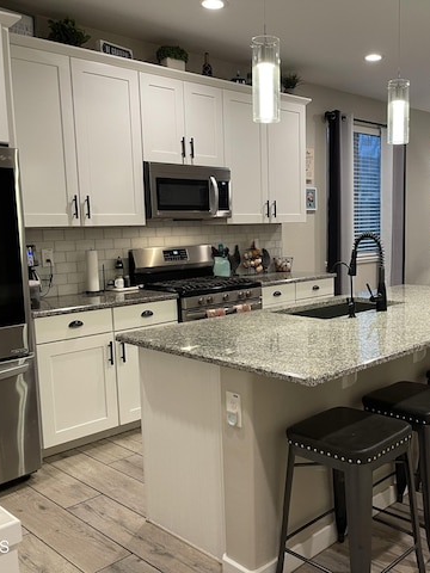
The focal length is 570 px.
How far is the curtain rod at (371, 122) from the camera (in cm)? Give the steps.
Opposite edges: (353, 120), (386, 126)
True size: about 38.2 cm
Apparent size = sqrt((386 - 353)^2 + (126 - 120)^2) = 34 px
Distance = focal length * true size / apparent size = 570 * 38.2 / 34 = 640.4 cm
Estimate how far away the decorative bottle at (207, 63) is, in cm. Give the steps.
Opposite edges: (205, 52), (207, 76)
True size: about 18.7 cm
Apparent size = sqrt((207 - 205)^2 + (76 - 52)^2) = 24 px
Distance = focal length * true size / apparent size = 570 * 18.7 / 24 = 444.1 cm
